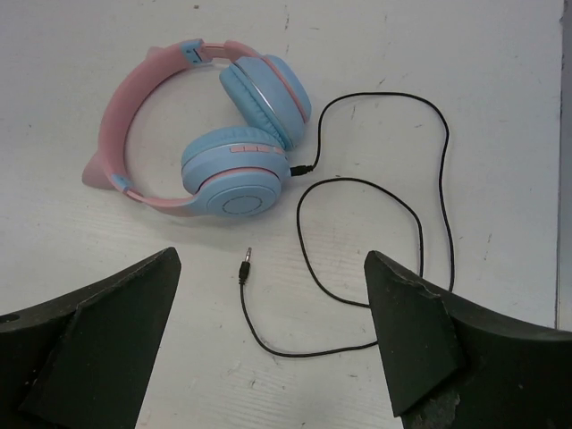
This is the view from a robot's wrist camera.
Please compute the straight-line distance between the point at <362, 415> and the point at <307, 265>. (Unit: inches) Leave out the unit.

4.9

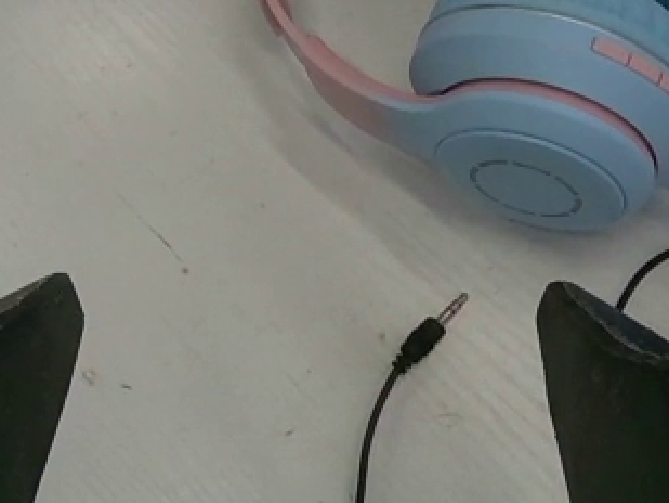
Please compute the straight-line distance between the point at <538, 432> and the point at <373, 237>. (Unit: inches) Leave out the unit.

3.3

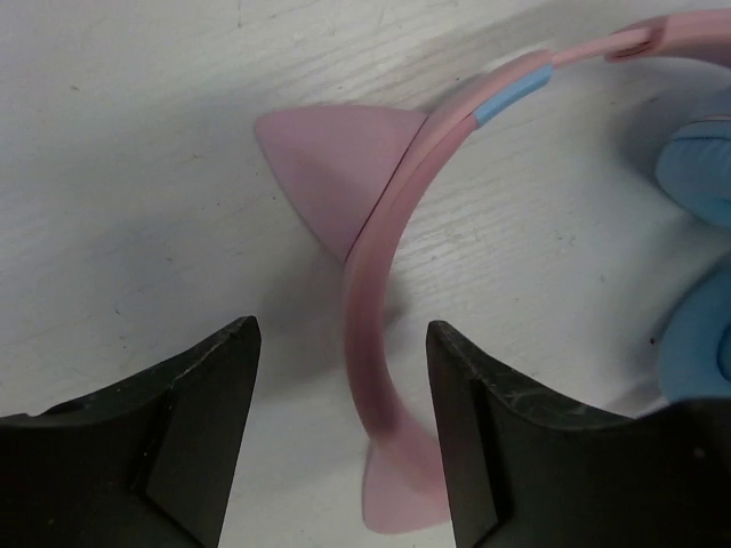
Please compute the straight-line distance between the point at <90, 368> and the point at <130, 166>. (Unit: inches) Leave out the unit.

2.7

